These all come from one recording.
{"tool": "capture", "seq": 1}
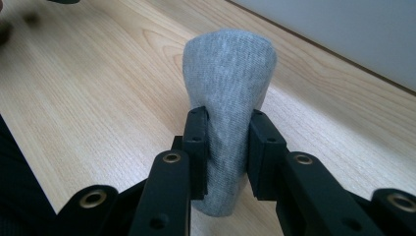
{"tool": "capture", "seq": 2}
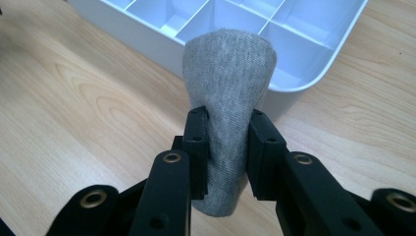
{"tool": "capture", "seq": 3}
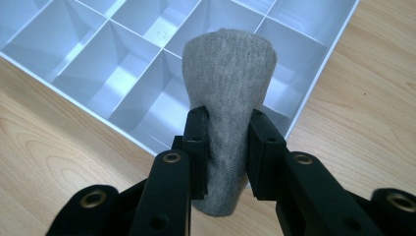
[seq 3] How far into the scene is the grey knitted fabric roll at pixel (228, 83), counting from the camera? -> 83 mm
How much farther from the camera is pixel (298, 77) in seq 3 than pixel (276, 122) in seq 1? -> 72 mm
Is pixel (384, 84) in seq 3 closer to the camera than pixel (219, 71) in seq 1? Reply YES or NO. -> NO
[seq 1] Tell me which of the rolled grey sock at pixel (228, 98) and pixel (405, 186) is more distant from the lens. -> pixel (405, 186)
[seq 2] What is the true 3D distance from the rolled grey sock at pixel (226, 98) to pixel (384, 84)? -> 238 mm
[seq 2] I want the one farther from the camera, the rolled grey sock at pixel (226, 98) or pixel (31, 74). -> pixel (31, 74)
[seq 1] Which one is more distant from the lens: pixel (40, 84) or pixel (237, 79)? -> pixel (40, 84)
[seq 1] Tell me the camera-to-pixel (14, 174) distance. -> 159 mm
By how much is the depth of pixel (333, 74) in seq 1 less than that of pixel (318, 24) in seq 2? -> 106 mm
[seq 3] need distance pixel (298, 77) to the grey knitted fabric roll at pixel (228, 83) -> 156 mm
